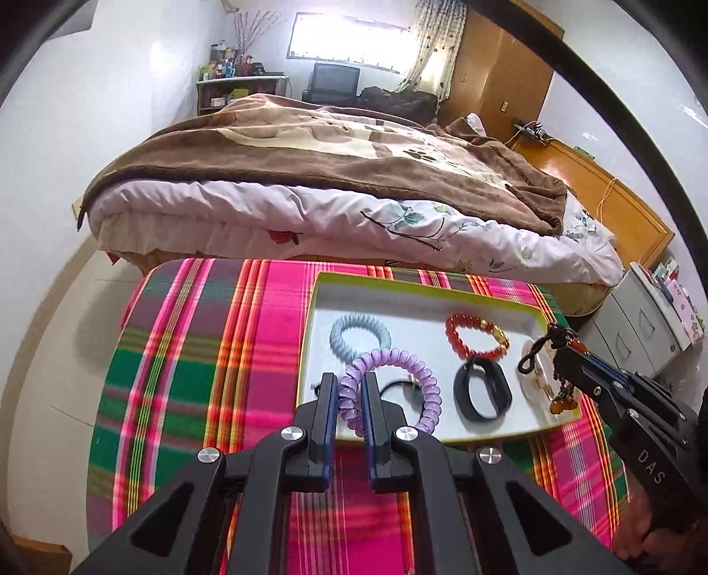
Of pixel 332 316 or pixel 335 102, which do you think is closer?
pixel 332 316

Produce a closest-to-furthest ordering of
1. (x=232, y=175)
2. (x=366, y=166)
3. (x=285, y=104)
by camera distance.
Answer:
(x=232, y=175)
(x=366, y=166)
(x=285, y=104)

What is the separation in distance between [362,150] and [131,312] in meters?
0.823

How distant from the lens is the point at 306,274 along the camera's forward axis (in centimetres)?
29.3

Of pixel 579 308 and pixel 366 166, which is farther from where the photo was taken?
pixel 579 308

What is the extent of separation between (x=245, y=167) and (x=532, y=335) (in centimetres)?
63.6

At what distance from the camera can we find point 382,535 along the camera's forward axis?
140 millimetres

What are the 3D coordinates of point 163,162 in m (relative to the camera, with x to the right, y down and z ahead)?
(-0.432, -0.337, 0.446)

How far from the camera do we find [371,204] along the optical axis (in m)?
0.539

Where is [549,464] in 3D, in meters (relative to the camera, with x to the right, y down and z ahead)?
(0.199, 0.155, 0.184)

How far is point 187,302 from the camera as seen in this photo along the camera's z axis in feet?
0.780

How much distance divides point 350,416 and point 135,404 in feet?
0.600

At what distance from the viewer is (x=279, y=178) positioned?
529mm

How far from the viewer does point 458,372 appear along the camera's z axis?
23.0 cm

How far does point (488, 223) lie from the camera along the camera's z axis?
0.602 meters

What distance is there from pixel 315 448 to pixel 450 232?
1.888 ft

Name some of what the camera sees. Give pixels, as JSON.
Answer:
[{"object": "grey drawer cabinet", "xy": [642, 327]}, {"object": "purple coil hair tie", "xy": [412, 367]}, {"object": "black band", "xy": [482, 394]}, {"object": "red bead bracelet", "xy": [476, 336]}, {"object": "light blue coil tie", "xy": [361, 336]}, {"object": "yellow-green tray", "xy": [308, 350]}]

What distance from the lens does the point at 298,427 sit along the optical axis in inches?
3.12
